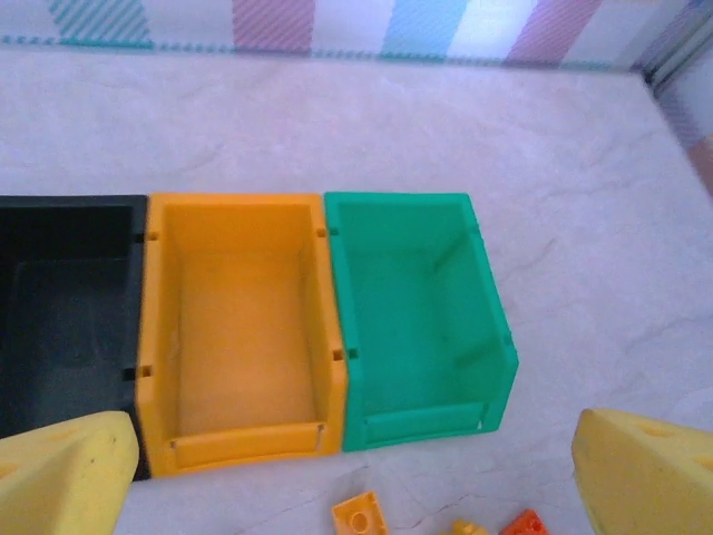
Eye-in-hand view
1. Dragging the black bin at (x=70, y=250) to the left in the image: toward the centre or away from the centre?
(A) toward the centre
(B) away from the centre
(B)
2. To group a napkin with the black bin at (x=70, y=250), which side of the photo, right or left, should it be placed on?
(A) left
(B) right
(A)
